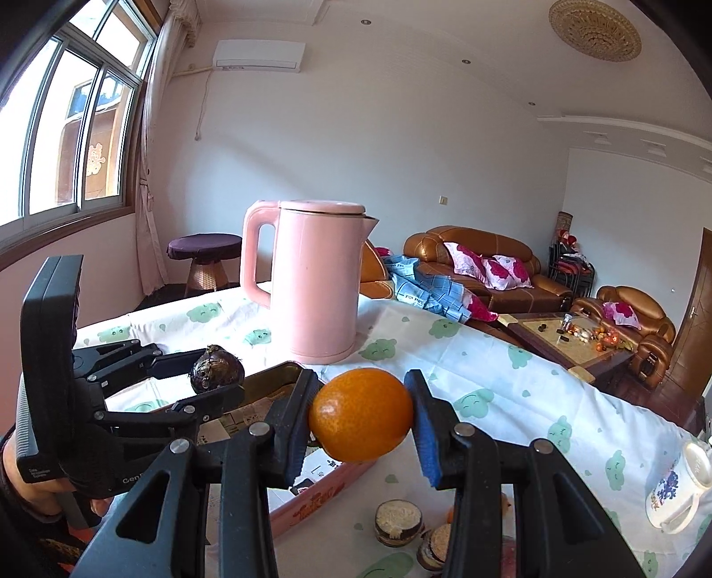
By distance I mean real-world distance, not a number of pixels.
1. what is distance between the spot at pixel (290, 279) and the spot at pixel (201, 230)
Approximately 7.4 ft.
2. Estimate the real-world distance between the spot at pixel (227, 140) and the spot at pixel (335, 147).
They're about 3.2 ft apart.
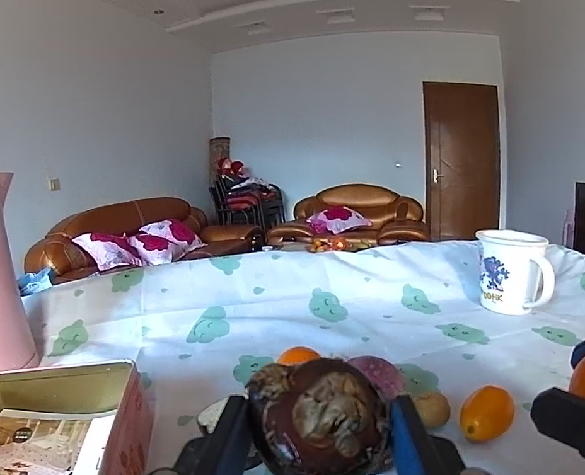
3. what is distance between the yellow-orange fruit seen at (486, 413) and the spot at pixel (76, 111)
Approximately 11.2 ft.
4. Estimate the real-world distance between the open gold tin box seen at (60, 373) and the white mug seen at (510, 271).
They're about 1.6 ft apart.
